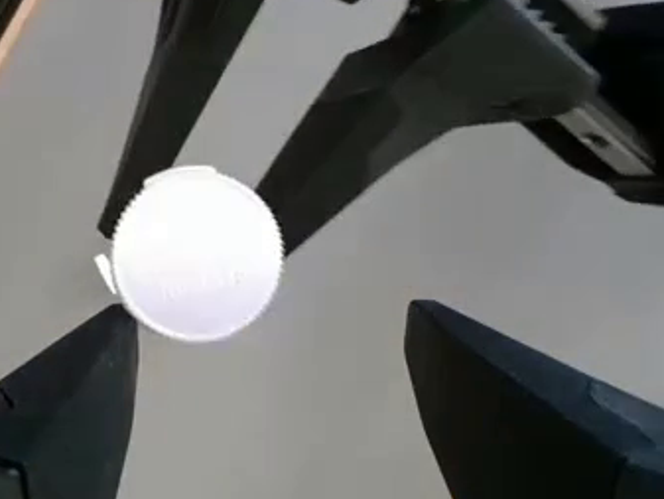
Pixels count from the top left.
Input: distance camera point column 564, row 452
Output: about 7.3 cm
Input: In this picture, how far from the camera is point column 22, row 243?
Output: about 39.5 cm
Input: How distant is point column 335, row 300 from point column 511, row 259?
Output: about 11.4 cm
